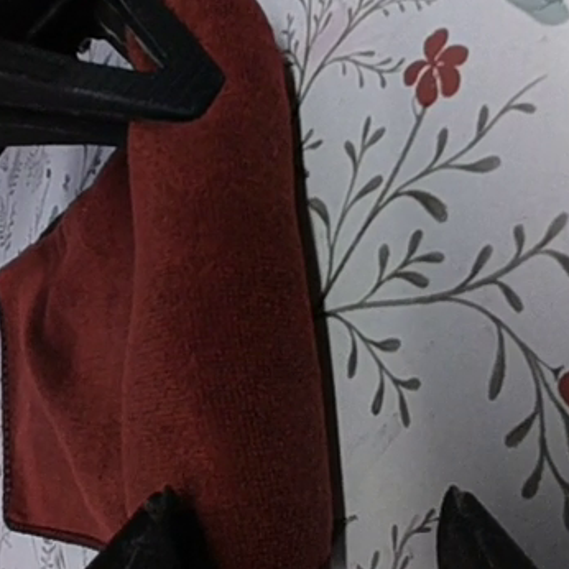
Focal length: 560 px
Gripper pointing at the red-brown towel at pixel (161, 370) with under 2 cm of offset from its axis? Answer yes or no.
No.
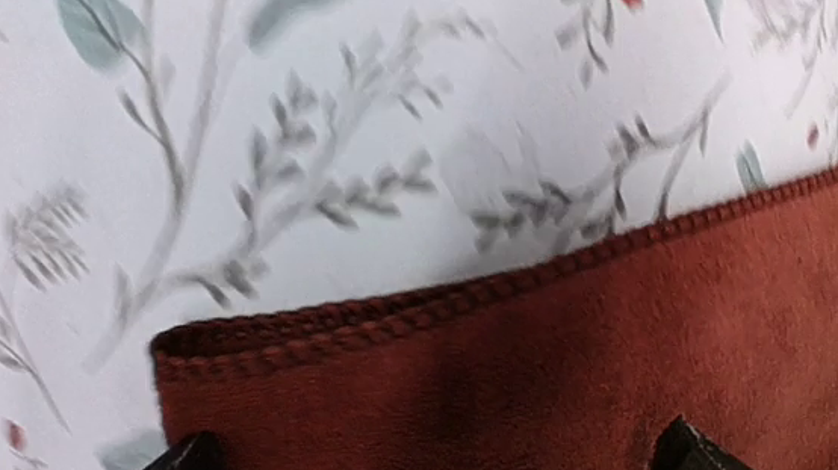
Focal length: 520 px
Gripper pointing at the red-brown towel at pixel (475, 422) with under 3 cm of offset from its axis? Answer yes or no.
Yes.
